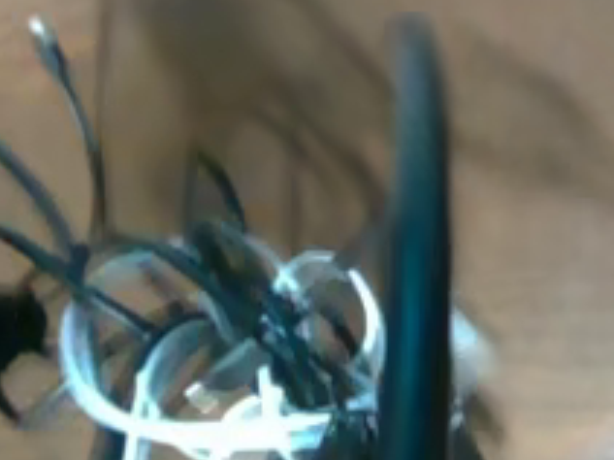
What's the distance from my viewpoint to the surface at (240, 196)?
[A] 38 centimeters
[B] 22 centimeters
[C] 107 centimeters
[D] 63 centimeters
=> A
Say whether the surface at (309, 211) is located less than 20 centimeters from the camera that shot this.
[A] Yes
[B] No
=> B
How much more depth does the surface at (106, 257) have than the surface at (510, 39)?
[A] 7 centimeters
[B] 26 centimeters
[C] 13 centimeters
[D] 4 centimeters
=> C
